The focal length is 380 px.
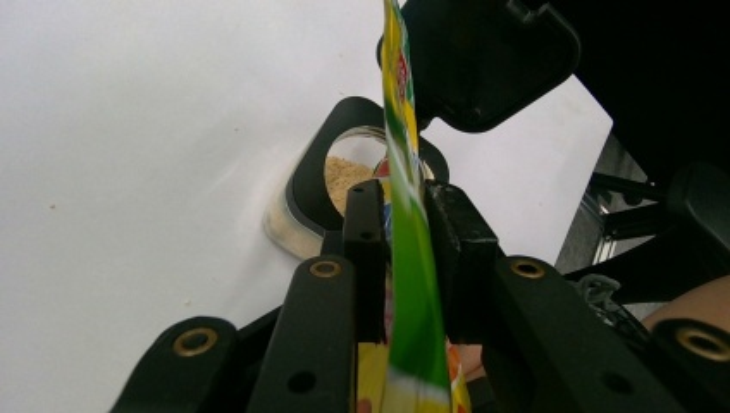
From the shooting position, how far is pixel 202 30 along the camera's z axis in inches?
9.91

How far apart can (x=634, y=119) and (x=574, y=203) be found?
0.984 m

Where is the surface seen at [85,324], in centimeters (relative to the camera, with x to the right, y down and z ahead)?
(-14.4, 6.1, 19.1)

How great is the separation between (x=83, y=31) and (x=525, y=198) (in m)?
0.351

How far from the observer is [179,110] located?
234 mm

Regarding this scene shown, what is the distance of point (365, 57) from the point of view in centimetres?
30.3

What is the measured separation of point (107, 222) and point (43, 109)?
72mm

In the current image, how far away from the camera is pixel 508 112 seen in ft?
0.597

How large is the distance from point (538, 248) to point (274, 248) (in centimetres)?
23.3

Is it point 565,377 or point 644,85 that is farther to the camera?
point 644,85

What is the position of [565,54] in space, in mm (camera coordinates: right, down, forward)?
(81, -62, 150)

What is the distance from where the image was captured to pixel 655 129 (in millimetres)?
1099

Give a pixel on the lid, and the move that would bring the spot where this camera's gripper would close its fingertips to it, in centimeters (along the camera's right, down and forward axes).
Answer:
(491, 59), offset (4.6, -6.7, 5.3)

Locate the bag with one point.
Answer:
(412, 258)

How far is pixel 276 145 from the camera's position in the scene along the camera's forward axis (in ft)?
0.838

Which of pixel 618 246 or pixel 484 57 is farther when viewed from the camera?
pixel 618 246

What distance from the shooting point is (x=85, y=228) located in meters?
0.200

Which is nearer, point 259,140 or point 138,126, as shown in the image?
point 138,126

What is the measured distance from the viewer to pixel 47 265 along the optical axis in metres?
0.190
